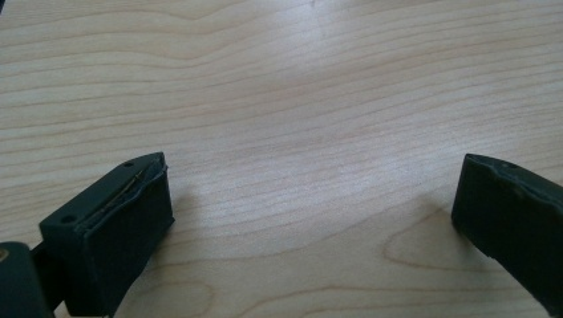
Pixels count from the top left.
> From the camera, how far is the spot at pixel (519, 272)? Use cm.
6.5 cm
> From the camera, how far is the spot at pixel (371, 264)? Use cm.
9.0 cm
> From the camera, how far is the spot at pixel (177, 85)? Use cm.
11.8 cm
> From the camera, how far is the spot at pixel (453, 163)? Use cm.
10.4 cm
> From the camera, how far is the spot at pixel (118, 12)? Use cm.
13.5 cm
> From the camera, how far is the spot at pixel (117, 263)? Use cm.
6.3 cm
